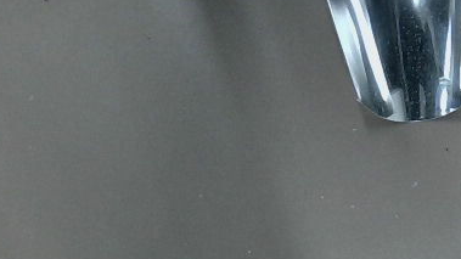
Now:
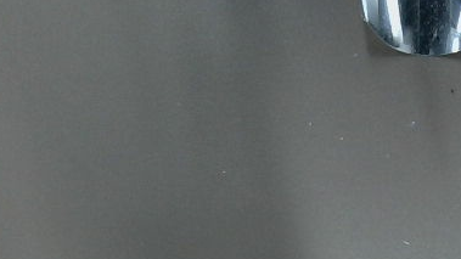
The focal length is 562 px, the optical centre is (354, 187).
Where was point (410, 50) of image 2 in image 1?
[403, 118]
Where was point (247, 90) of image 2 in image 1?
[260, 175]
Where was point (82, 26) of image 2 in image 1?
[104, 138]
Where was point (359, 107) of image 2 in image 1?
[364, 176]
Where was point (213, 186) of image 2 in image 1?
out of view
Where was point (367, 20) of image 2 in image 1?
[361, 99]
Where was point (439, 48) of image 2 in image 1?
[429, 112]
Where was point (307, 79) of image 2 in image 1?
[313, 157]
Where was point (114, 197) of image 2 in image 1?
out of view
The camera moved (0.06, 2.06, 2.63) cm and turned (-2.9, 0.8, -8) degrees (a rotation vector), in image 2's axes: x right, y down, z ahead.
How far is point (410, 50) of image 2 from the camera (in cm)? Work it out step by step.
In image 1: (403, 118)
Lens distortion: small
With the camera's turn undone = (403, 118) rotated by (2.9, -0.8, 8) degrees = (407, 96)
Shift in y = 96 − 50 = 46 px
Pixels from centre = 96 − 187 = -91 px
Depth = (focal length × move down − pixels from centre × move ahead) / shift = (562 × 2.06 − (-91) × 2.63) / 46 = (1157.72 − (-239.33)) / 46 = 1397.05 / 46 = 30.4 cm
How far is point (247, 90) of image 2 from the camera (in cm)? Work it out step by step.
In image 1: (260, 175)
Lens distortion: small
With the camera's turn undone = (260, 175) rotated by (2.9, -0.8, 8) degrees = (256, 133)
Shift in y = 133 − 90 = 43 px
Pixels from centre = 133 − 187 = -54 px
Depth = (focal length × move down − pixels from centre × move ahead) / shift = (562 × 2.06 − (-54) × 2.63) / 43 = (1157.72 − (-142.02)) / 43 = 1299.74 / 43 = 30.2 cm
